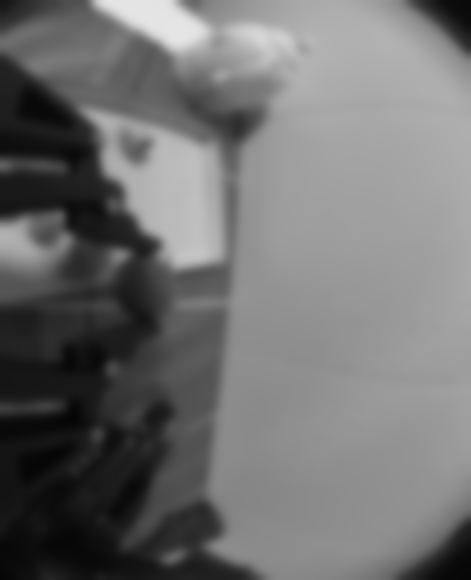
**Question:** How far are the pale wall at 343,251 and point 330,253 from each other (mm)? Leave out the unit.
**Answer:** 18

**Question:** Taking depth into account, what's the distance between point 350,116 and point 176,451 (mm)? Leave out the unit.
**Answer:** 572

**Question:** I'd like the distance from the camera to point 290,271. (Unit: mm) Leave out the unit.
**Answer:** 296

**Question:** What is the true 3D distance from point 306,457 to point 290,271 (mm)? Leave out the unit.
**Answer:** 279

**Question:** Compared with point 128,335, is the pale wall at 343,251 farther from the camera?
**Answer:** yes

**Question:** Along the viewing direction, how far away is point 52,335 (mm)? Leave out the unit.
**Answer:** 142

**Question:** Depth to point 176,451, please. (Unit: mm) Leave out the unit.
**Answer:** 275

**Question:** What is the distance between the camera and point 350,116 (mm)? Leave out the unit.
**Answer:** 233

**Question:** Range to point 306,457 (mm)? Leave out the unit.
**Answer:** 261

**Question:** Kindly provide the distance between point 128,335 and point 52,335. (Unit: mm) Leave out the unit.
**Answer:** 126

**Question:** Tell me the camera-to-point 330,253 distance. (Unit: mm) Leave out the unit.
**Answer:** 267

